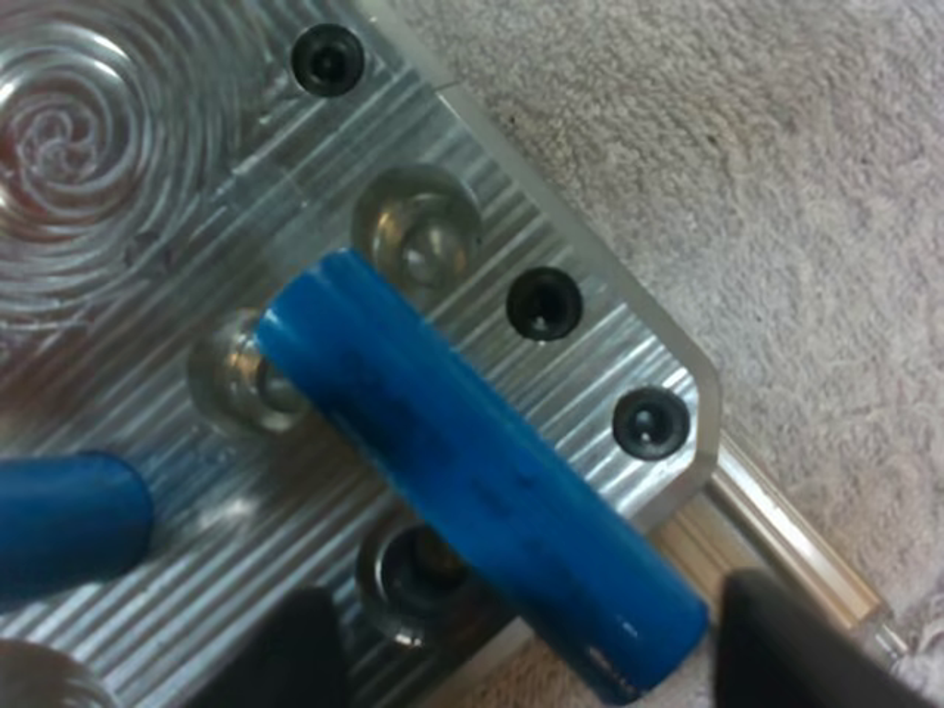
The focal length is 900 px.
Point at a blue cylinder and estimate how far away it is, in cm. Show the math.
Location: (474, 468)
Opposite edges: (293, 284), (671, 668)
Apparent span = √((671 − 293)² + (668 − 284)²) = 539 px
Real span ≈ 6.5 cm
Distance = focal length × real span ÷ apparent span = 900 × 6.5 ÷ 539 = 10.9 cm
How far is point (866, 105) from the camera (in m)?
0.181
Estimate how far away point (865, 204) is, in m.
0.180
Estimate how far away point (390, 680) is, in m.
0.124
